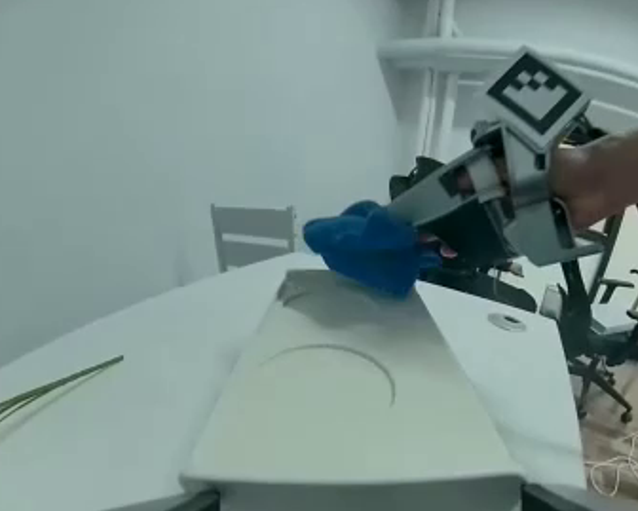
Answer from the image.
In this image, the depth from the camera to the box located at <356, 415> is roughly 11.3 cm.
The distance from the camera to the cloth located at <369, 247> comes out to 24.2 cm.
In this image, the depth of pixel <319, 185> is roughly 186.9 cm.
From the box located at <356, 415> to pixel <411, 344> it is 7.6 cm.
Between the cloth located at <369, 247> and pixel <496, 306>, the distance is 35.5 cm.
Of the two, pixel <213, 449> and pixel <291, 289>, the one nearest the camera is pixel <213, 449>.
